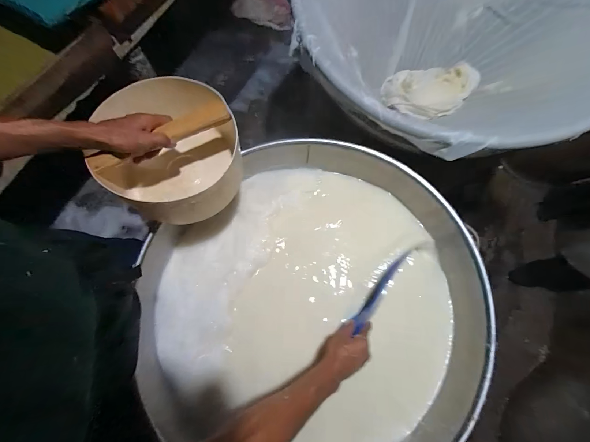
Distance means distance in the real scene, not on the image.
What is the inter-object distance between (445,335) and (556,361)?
99.3 centimetres

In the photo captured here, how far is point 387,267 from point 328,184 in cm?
29.3

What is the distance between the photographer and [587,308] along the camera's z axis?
1.17m

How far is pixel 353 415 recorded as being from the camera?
2.096 feet

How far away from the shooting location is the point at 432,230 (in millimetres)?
719

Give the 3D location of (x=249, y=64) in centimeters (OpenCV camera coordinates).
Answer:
(-32.6, -112.1, 186.5)

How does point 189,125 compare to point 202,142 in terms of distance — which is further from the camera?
point 202,142

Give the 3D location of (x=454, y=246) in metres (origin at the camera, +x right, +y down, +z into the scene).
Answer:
(0.421, 0.066, 0.690)

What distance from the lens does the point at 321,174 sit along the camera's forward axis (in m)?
0.80

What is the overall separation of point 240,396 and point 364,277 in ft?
1.36

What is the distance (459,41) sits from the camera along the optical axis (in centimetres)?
95.8

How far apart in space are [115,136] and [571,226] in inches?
71.39

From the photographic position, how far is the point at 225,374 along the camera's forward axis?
621 mm

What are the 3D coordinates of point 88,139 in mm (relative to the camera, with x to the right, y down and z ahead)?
(-343, -134, 433)

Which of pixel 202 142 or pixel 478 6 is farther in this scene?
pixel 478 6

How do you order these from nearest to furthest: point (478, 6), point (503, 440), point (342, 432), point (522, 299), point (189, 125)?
point (189, 125)
point (342, 432)
point (478, 6)
point (503, 440)
point (522, 299)

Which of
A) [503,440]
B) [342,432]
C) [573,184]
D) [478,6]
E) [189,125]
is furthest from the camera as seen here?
[573,184]

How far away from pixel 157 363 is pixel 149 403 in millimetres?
76

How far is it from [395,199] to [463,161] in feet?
3.56

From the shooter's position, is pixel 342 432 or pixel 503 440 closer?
pixel 342 432

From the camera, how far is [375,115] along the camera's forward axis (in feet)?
1.94

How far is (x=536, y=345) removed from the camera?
1259 mm

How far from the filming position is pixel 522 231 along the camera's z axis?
4.545 feet
